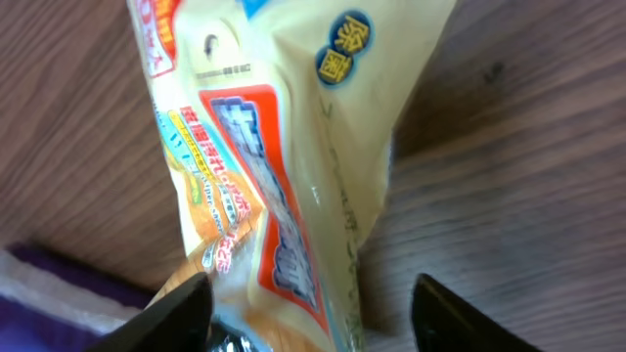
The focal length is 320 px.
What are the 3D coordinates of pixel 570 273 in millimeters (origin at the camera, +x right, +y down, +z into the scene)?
(107, 41, 129)

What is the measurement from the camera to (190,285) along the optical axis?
82 mm

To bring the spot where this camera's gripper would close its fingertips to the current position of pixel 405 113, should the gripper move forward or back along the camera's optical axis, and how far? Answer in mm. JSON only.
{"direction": "forward", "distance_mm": 33}

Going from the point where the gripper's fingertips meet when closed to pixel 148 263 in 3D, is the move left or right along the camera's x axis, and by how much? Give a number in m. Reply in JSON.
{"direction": "left", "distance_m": 0.097}

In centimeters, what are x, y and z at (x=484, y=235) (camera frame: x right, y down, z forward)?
(7.4, 2.6, 13.4)

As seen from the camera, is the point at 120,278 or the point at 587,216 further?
the point at 120,278

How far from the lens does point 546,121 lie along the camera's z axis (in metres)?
0.12

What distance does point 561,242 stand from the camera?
12.7 centimetres

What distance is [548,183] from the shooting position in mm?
122

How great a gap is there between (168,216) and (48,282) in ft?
0.30

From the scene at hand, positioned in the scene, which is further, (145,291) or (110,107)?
(145,291)

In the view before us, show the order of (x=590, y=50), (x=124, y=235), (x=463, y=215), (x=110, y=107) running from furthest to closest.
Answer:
(x=124, y=235)
(x=110, y=107)
(x=463, y=215)
(x=590, y=50)

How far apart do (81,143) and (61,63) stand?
42mm

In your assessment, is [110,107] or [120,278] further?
[120,278]

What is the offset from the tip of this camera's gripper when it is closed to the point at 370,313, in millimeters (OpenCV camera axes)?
(30, 35, 64)

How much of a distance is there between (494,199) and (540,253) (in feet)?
0.10

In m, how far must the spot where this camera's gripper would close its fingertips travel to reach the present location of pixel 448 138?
0.08

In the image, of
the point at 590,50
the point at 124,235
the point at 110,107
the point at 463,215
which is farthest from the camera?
the point at 124,235

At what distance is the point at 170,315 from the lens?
0.07 m

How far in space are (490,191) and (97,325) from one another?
0.700 ft

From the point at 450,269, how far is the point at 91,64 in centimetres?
20.0

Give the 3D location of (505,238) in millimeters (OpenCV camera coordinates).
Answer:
(82, 27, 132)

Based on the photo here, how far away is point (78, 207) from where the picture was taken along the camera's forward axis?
7.50 inches

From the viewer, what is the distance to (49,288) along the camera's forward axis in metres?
0.18

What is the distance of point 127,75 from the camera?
156 mm

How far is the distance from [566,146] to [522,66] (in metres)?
0.03

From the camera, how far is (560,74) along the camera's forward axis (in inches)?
4.36
